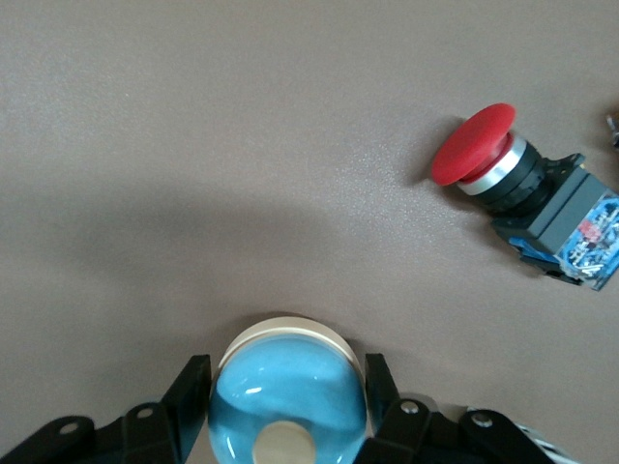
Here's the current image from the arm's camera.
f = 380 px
1. Can you see whether the blue dome bell @ x=287, y=407 or the spot at x=20, y=331 is farther from the camera? Answer in a sentence.
As for the blue dome bell @ x=287, y=407 and the spot at x=20, y=331, the farther away is the spot at x=20, y=331.
2. the depth at the spot at x=300, y=226? Answer in a sentence.
From the lens, the spot at x=300, y=226 is about 16.4 cm away.
3. The spot at x=568, y=284 is how far from the camera? Tell me briefly.
The spot at x=568, y=284 sits 17.3 cm from the camera.
4. How far does the camera sit from the spot at x=412, y=35? Answer in a sentence.
Measured from the camera, the spot at x=412, y=35 is 16.1 cm away.
5. Where along the depth axis is the spot at x=592, y=126, counting from the camera? Answer in a sentence.
Looking through the camera, the spot at x=592, y=126 is about 16.8 cm away.
6. Work out how far the blue dome bell @ x=287, y=407 is from the spot at x=568, y=284. Answer in a sentence.
The spot at x=568, y=284 lies at a distance from the blue dome bell @ x=287, y=407 of about 14.1 cm.
7. How distant is the spot at x=412, y=35 from the spot at x=36, y=228? Answer in a sentence.
The straight-line distance between the spot at x=36, y=228 and the spot at x=412, y=35 is 18.2 cm.
8. How far away does the spot at x=36, y=228 sit from the point where this was shot? Answer in a sentence.
Looking through the camera, the spot at x=36, y=228 is about 15.9 cm away.
